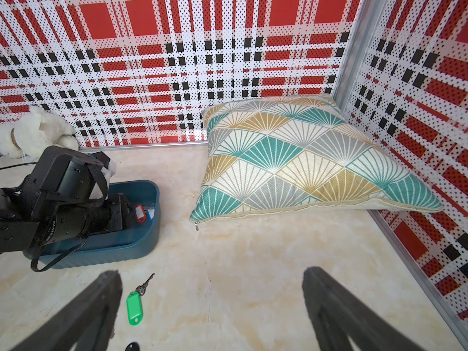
Can you tell me how I should move the hand, sideways, vertically and forward or back, to get to the green-tagged key at (133, 300)?
=> 0.136m left, 0.250m down, 0.149m forward.
